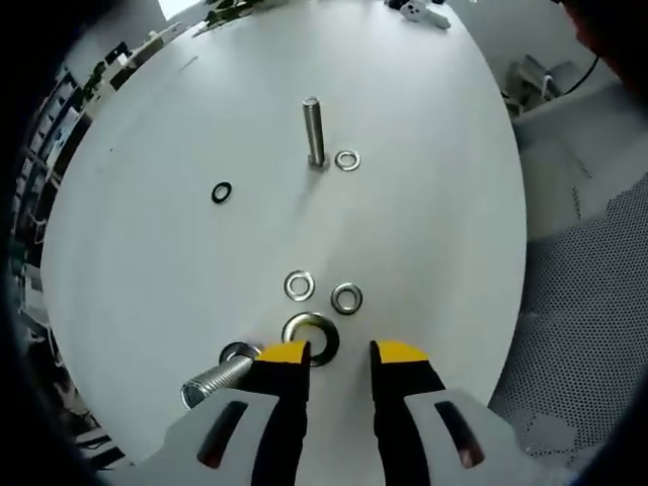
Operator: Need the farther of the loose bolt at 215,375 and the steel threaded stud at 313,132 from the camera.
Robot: The steel threaded stud
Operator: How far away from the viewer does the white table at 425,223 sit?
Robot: 0.142 m
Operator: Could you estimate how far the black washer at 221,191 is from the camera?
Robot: 0.147 m
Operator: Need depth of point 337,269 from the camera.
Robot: 0.134 m
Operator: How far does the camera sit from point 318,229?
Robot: 0.140 m
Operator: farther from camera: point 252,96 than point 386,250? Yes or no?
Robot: Yes
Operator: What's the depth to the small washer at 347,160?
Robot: 0.153 m
